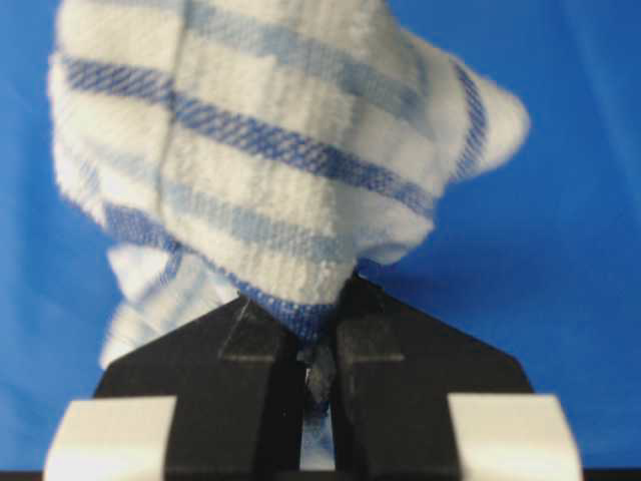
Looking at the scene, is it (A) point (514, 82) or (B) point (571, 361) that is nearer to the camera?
(B) point (571, 361)

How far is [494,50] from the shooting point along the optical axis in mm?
326

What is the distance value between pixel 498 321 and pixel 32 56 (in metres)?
0.26

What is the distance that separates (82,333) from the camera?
27.2 cm

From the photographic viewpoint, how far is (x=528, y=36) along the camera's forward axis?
0.33 metres

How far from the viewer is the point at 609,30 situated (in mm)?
330

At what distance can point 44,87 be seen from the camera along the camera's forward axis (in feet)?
1.05

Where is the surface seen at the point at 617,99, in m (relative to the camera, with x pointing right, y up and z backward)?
(0.146, 0.073, -0.315)

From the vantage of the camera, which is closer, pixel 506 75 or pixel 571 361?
pixel 571 361

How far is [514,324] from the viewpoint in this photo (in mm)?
274

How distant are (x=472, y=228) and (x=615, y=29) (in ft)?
0.45

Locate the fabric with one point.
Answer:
(271, 161)

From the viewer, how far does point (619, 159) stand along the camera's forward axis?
0.30m

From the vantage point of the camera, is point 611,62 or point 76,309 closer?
point 76,309

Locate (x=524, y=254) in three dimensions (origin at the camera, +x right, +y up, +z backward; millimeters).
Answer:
(91, -2, -285)

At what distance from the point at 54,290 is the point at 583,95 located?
0.26 meters

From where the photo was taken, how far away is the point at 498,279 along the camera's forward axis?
11.06 inches

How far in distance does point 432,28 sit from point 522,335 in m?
0.16
